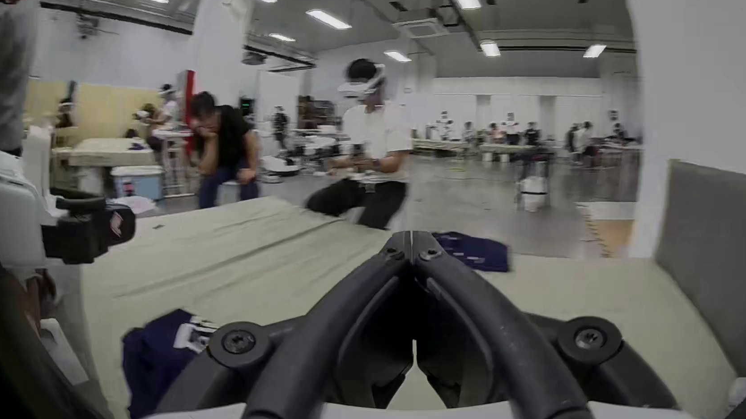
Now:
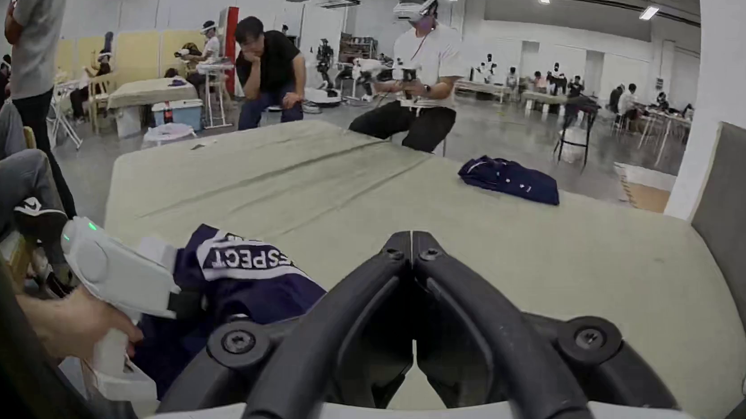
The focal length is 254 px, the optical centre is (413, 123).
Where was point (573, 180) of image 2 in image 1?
[540, 227]
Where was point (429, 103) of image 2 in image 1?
[380, 178]
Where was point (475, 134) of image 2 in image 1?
[435, 196]
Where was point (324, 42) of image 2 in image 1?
[279, 110]
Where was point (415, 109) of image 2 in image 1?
[366, 185]
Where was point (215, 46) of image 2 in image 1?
[173, 111]
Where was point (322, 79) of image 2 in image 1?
[279, 147]
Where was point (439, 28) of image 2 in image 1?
[384, 105]
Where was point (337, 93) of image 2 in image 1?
[296, 161]
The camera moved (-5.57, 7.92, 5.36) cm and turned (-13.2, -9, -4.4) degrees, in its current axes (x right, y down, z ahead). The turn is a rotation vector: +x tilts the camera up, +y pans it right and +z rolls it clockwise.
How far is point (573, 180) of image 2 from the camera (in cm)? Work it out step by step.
Same point in image 1: (540, 227)
Lens distortion: too large to triangulate
Depth by eye ≈ 208.9 cm
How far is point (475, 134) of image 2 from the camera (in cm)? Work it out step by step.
Same point in image 1: (435, 196)
Lens distortion: small
With the camera's turn undone = (435, 196) rotated by (13.2, 9, 4.4) degrees = (471, 139)
Shift in y = 139 - 134 = 5 px, too small to triangulate
Depth by eye ≈ 354.1 cm
